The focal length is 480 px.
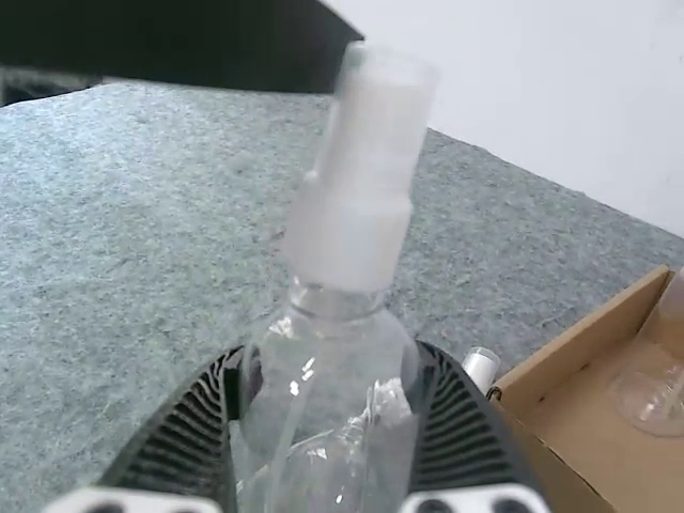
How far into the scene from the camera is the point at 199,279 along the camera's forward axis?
328 mm

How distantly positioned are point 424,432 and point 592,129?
47.8 centimetres

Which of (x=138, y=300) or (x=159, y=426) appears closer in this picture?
(x=159, y=426)

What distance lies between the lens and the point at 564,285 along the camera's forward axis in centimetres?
39.8

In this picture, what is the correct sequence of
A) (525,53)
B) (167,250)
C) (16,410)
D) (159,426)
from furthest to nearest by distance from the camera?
(525,53) > (167,250) > (16,410) > (159,426)

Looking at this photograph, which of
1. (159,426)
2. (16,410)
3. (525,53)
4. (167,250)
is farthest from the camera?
(525,53)

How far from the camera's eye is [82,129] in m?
0.478

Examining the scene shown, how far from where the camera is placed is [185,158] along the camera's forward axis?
0.453 metres

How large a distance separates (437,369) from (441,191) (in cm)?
39.3

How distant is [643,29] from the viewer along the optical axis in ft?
1.336

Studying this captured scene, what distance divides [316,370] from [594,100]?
0.465 m

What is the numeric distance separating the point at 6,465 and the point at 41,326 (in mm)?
88

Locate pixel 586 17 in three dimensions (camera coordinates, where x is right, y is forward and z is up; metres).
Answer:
(0.212, 0.436, 0.216)

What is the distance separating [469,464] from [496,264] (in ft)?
1.114

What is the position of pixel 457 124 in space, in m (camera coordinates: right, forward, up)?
(0.130, 0.590, 0.163)

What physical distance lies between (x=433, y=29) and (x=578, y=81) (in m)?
0.180

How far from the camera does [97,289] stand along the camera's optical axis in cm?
31.7

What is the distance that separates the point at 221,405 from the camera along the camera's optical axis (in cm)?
10.2

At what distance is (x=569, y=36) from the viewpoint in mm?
455

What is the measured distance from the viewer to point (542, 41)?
18.72 inches

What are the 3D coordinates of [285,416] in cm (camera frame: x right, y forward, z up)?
(-1.6, 11.4, -3.8)

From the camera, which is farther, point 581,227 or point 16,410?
point 581,227
